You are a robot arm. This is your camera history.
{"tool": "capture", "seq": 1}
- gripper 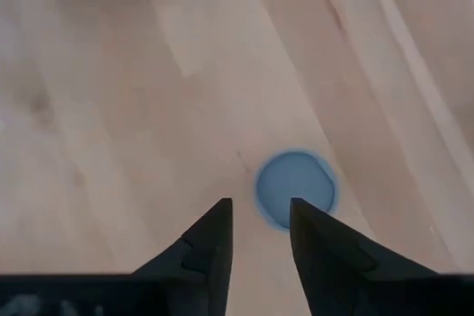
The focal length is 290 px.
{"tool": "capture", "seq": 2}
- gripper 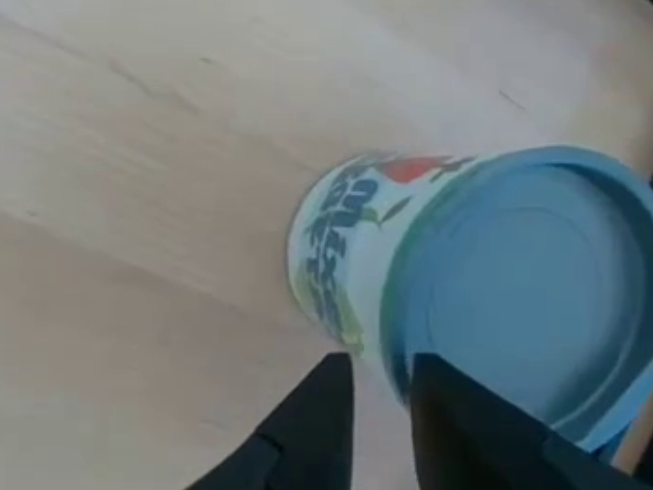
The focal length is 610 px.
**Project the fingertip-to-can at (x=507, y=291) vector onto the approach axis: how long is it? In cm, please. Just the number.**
1.8

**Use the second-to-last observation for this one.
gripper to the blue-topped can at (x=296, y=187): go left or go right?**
right

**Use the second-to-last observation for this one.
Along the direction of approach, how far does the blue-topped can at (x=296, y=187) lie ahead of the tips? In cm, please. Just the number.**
11.1

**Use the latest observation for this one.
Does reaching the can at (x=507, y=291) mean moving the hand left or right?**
right

